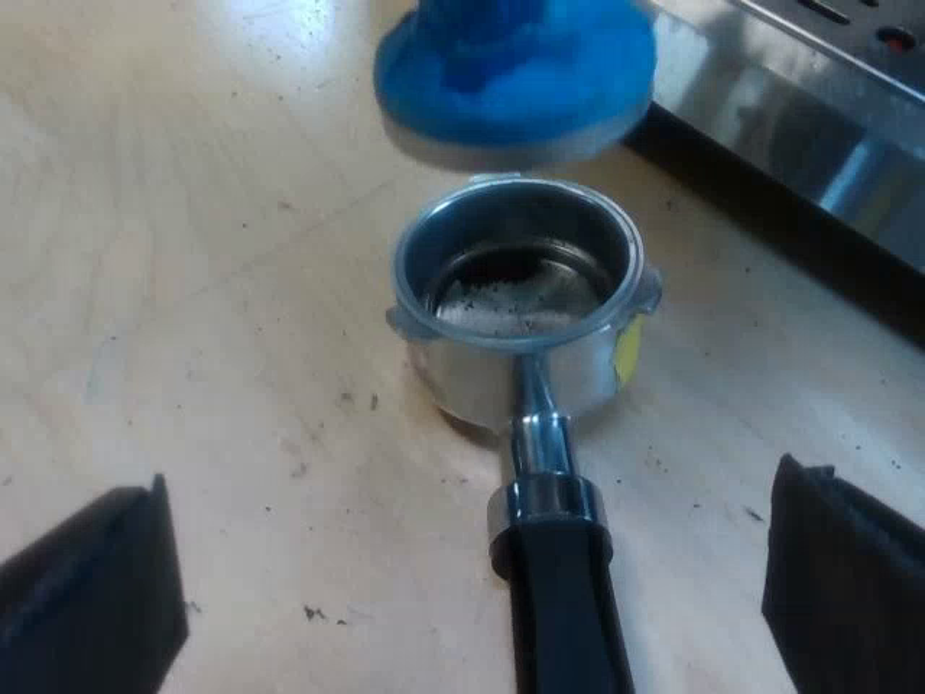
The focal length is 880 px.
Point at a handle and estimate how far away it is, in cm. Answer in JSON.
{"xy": [554, 560], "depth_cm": 17.5}
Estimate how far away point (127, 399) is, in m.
0.224
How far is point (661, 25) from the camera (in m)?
0.257
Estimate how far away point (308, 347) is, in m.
0.237
